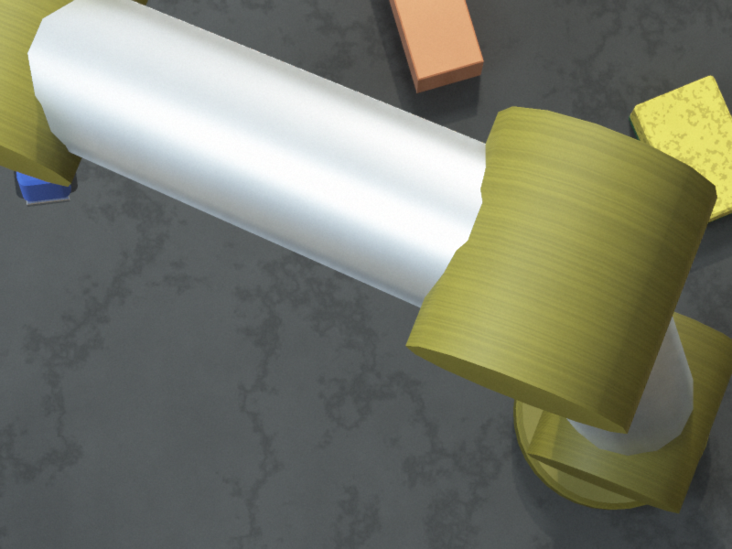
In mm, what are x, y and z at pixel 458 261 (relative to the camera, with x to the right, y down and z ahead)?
(37, -5, 820)

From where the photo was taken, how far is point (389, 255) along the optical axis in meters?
0.84

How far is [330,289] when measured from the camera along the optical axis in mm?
1374

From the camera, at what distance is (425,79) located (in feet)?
4.43

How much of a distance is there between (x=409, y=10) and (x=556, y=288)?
58.7cm

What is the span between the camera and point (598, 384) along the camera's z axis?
31.50 inches

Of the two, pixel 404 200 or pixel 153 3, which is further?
pixel 153 3

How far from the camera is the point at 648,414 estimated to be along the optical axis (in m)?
1.05

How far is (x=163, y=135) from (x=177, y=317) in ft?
1.66

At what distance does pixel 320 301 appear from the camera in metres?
1.37

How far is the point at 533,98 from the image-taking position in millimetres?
1389

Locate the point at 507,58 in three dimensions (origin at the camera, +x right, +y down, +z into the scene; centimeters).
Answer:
(9.5, -14.6, 139.2)

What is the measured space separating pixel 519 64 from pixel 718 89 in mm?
135

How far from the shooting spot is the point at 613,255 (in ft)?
2.62

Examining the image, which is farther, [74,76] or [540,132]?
[74,76]

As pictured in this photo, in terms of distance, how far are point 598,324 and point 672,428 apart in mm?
364

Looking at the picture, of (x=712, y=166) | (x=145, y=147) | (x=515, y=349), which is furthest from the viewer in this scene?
(x=712, y=166)

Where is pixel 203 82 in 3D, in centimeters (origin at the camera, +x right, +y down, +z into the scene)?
(-6.9, -8.1, 87.3)

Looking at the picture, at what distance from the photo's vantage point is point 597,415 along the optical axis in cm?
81.1

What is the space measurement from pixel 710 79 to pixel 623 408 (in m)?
0.58

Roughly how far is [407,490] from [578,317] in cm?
57.9

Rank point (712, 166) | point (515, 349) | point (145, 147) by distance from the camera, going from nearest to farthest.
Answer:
point (515, 349), point (145, 147), point (712, 166)

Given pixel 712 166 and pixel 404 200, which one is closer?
pixel 404 200
